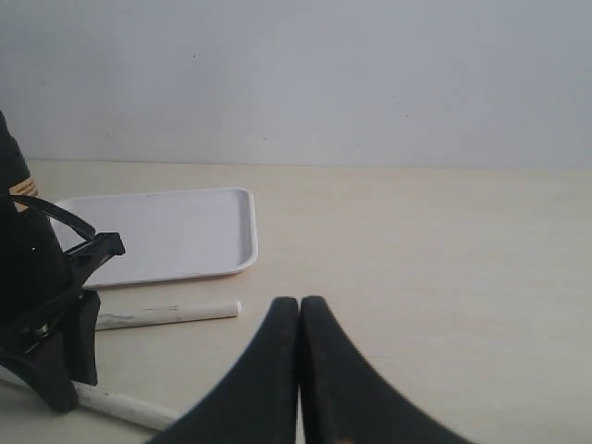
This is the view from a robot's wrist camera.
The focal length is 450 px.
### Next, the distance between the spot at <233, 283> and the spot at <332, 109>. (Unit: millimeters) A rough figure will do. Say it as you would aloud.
three hundred sixteen millimetres

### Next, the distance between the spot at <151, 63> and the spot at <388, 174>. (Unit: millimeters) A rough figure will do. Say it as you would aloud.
three hundred seventy-nine millimetres

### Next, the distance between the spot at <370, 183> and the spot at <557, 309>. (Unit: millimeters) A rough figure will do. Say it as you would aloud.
two hundred ninety-seven millimetres

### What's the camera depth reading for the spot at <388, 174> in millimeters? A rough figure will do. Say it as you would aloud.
six hundred eighty-one millimetres

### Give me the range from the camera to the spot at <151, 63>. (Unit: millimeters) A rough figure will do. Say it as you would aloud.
six hundred fifty-three millimetres

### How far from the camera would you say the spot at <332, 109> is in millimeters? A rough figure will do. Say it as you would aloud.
six hundred fifty-eight millimetres

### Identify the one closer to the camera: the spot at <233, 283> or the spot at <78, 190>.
the spot at <233, 283>

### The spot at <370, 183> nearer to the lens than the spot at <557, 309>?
no

